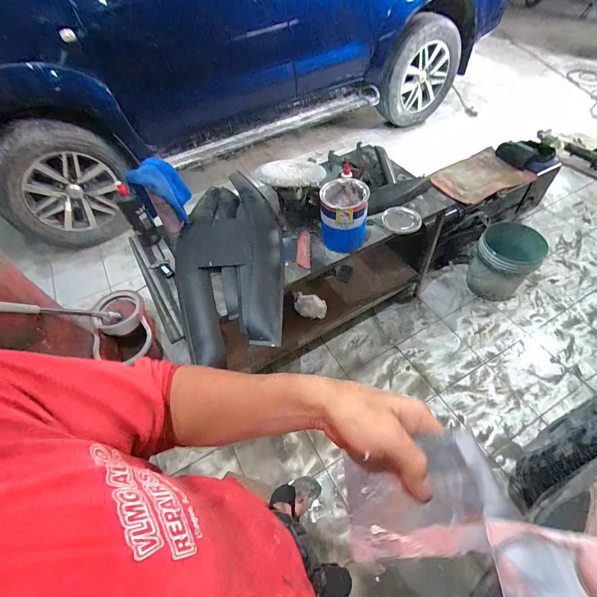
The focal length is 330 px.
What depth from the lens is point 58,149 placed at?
7.454ft

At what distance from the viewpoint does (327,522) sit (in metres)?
1.305

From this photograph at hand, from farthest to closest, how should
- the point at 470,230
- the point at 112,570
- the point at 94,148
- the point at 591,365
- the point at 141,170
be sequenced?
the point at 94,148 > the point at 470,230 > the point at 591,365 > the point at 141,170 > the point at 112,570

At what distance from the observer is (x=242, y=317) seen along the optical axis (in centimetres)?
113.1

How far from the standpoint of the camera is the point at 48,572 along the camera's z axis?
0.163 m

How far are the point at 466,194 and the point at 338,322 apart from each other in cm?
106.6

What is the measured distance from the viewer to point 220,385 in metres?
0.372

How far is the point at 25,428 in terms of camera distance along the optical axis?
0.687ft

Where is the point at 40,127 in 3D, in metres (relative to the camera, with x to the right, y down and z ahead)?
(-1.658, -1.103, 2.208)

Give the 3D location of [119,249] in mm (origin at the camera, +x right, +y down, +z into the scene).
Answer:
(-1327, -364, 2499)

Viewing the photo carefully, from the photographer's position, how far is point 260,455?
1.450 m

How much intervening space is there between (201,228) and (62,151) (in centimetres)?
158.8

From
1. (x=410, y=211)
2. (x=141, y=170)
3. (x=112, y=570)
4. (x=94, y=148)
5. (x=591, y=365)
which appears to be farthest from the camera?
(x=94, y=148)

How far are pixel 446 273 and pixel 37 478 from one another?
2242mm

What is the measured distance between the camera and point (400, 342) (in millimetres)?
1755

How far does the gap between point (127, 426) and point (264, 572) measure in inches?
7.19

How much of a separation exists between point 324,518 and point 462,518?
127.6 centimetres

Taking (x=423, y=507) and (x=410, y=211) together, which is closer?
(x=423, y=507)

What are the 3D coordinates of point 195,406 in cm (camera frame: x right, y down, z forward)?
(-11.6, 12.2, 37.3)

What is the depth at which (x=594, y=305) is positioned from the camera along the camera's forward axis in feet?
6.356

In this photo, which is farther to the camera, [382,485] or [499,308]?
[499,308]

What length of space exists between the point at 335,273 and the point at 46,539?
174.4 centimetres

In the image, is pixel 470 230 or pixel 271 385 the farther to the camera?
pixel 470 230
